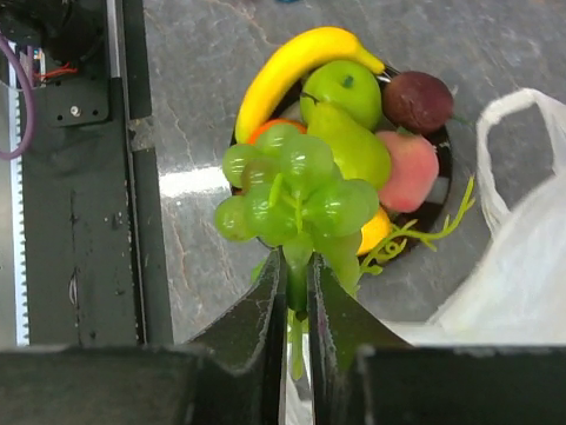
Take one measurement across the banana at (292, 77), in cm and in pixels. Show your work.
Real size ≈ 13.1 cm
Endpoints: (242, 103), (360, 43)
Apparent size = √((360 − 242)² + (103 − 43)²) = 132 px
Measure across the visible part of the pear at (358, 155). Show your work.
Real size ≈ 8.2 cm
Endpoints: (310, 118), (388, 178)
Apparent size = √((388 − 310)² + (178 − 118)²) = 98 px
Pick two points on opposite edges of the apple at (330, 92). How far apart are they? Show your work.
Real size ≈ 7.3 cm
Endpoints: (302, 90), (380, 97)
Apparent size = √((380 − 302)² + (97 − 90)²) = 78 px
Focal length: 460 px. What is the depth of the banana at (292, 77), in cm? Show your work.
Distance = focal length × real size / apparent size = 460 × 13.1 / 132 = 45.7 cm
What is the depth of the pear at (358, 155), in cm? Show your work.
Distance = focal length × real size / apparent size = 460 × 8.2 / 98 = 38.5 cm
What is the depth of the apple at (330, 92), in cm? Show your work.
Distance = focal length × real size / apparent size = 460 × 7.3 / 78 = 43.1 cm
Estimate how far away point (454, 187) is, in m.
0.477
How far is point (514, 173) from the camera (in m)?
0.476
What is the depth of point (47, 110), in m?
0.503
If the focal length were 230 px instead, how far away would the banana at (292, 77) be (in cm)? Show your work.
Distance = focal length × real size / apparent size = 230 × 13.1 / 132 = 22.8 cm
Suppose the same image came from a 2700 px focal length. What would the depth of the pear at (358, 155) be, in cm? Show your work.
Distance = focal length × real size / apparent size = 2700 × 8.2 / 98 = 225.9 cm
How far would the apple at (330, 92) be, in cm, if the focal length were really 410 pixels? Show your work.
Distance = focal length × real size / apparent size = 410 × 7.3 / 78 = 38.4 cm
